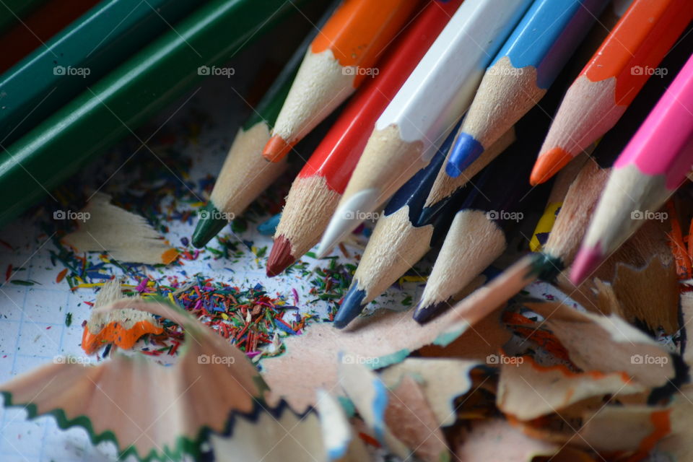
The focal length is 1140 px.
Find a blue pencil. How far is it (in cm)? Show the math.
Pixel: (398, 239)
Endpoints: (341, 327), (454, 132)
Span in the image = √((454 - 341)² + (327 - 132)²) = 225 px
Physical span ≈ 3.2 cm
Distance from the camera = focal length × physical span / span in the image = 1140 × 3.2 / 225 = 16.2 cm
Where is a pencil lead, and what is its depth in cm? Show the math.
Pixel: (347, 219)
Endpoints: (317, 253), (373, 189)
Span in the image = √((373 - 317)² + (253 - 189)²) = 85 px
Physical span ≈ 1.1 cm
Distance from the camera = focal length × physical span / span in the image = 1140 × 1.1 / 85 = 14.8 cm
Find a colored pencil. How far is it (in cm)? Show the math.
Pixel: (484, 220)
Endpoints: (422, 323), (545, 115)
Span in the image = √((545 - 422)² + (323 - 115)²) = 242 px
Physical span ≈ 3.5 cm
Distance from the camera = focal length × physical span / span in the image = 1140 × 3.5 / 242 = 16.5 cm
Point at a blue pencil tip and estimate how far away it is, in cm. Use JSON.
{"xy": [463, 154], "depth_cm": 15.7}
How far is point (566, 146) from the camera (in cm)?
15.3
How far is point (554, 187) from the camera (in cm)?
16.8
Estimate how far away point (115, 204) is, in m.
0.18
